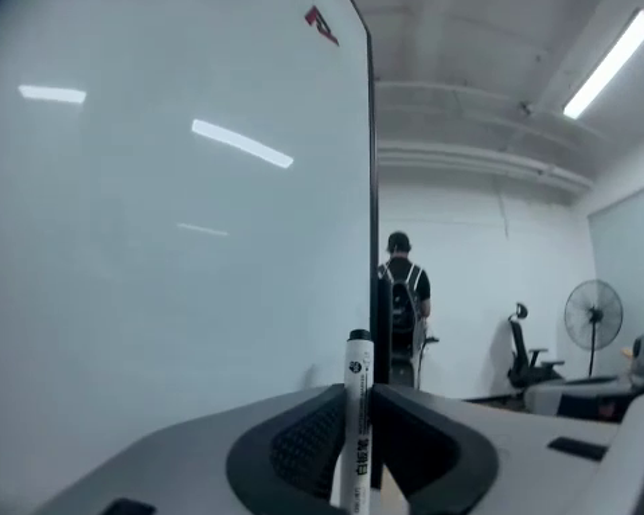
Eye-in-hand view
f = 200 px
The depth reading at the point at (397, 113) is 2.3 m.
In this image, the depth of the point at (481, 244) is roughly 2.1 m.
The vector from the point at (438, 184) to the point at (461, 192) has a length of 0.3 m.
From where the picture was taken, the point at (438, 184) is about 2.4 m away.
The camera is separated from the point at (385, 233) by 2.4 m.
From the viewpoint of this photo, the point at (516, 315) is 1.5 m away.
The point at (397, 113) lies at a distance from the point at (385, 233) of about 1.6 m.
